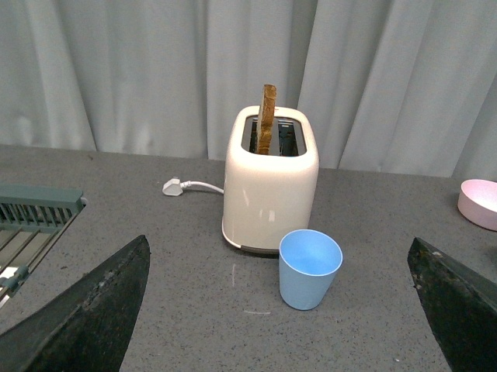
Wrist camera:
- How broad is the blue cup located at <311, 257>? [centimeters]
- 7.0 centimeters
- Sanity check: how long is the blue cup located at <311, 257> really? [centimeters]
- 10.0 centimeters
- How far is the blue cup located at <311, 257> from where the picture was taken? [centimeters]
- 42.7 centimeters
